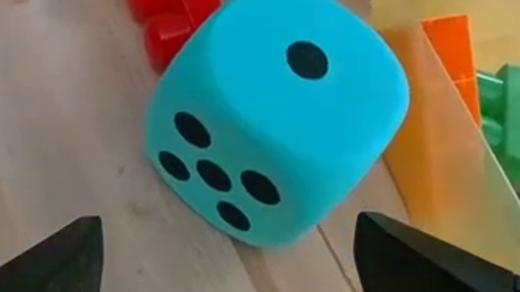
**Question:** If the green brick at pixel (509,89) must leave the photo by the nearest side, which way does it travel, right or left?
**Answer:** right

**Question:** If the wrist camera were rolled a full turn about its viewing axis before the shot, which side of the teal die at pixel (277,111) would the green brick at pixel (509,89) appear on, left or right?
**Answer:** right

